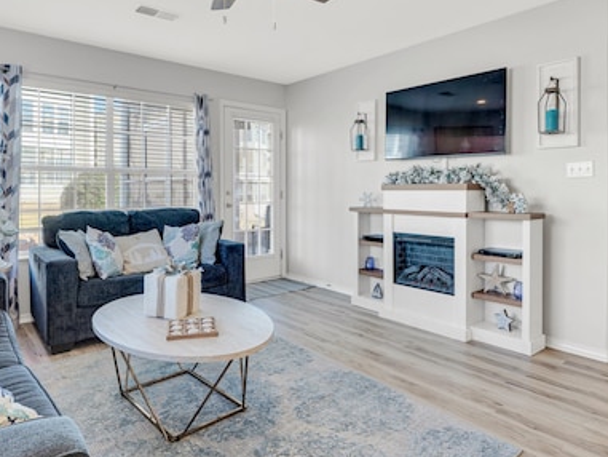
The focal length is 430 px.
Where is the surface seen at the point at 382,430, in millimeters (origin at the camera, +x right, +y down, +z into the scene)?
(383, 991, 2247)

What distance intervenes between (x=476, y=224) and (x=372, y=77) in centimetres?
198

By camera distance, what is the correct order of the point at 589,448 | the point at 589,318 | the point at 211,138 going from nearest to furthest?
1. the point at 589,448
2. the point at 589,318
3. the point at 211,138

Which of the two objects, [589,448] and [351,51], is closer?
[589,448]

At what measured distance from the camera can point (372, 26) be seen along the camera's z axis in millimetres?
3619

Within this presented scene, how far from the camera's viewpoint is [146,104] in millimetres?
4497

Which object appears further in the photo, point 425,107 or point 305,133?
point 305,133

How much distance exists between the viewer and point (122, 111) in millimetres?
4344

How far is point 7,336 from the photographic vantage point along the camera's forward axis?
2.11 metres

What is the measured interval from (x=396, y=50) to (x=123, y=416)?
3.88m

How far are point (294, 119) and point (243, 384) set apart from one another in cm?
392

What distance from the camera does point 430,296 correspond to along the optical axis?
3782mm

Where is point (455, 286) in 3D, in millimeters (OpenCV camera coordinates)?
(1216, 455, 3580)

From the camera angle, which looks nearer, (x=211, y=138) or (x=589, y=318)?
(x=589, y=318)

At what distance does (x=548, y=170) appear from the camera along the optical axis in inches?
131

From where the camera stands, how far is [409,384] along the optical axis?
2.77 m

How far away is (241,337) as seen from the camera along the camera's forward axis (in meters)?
2.15

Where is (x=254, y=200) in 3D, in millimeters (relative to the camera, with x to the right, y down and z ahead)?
(-635, -370, 5481)

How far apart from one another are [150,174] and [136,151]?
0.29m

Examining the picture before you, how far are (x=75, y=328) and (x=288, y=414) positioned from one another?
1828 mm

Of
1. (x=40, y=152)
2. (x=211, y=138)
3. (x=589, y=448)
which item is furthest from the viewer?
(x=211, y=138)

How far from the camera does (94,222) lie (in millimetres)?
3851

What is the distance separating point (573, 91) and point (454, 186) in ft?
3.46
